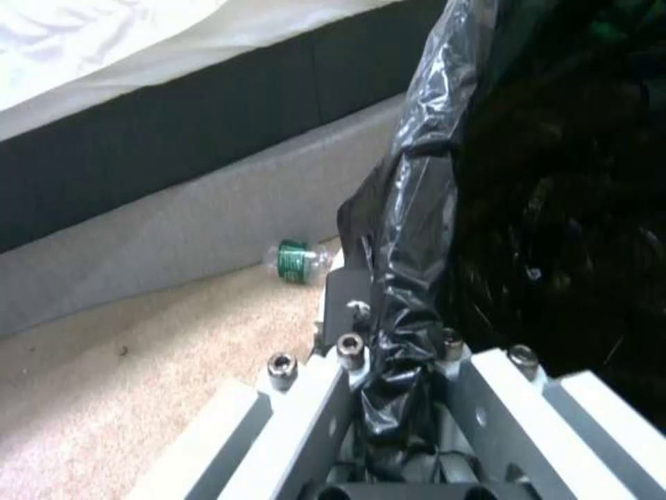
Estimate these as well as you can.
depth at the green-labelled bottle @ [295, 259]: 0.61 meters
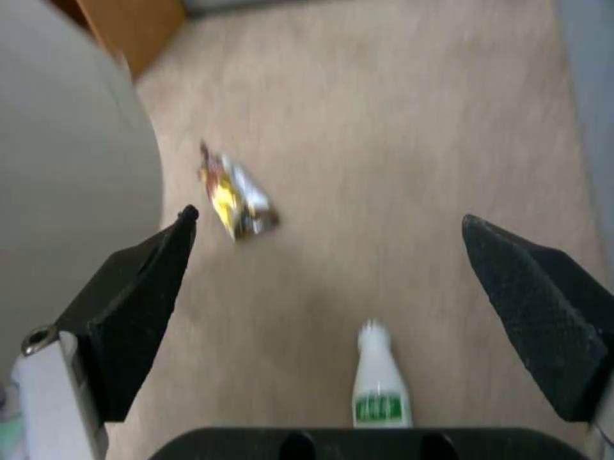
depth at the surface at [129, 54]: 0.78 meters
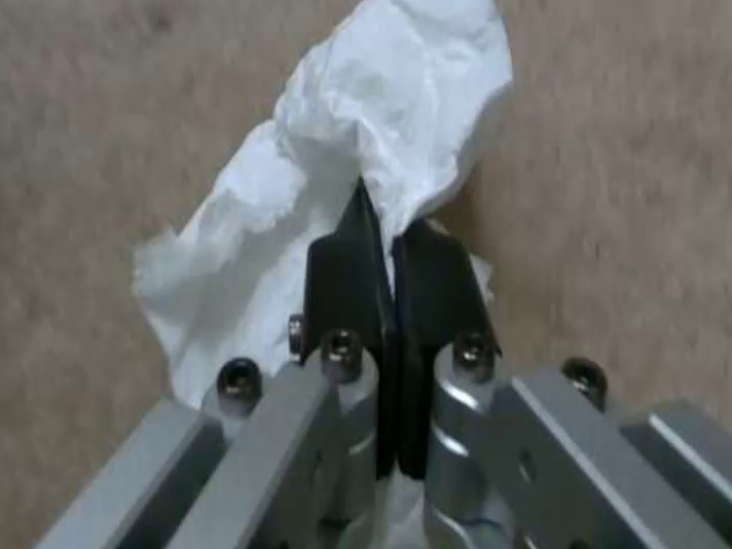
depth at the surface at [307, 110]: 0.13 meters
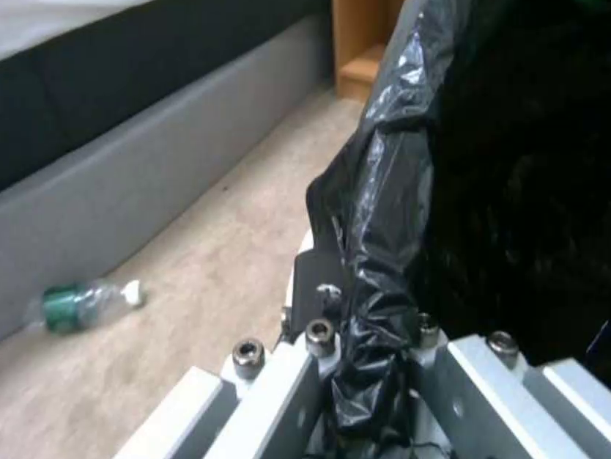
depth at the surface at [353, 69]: 0.97 meters
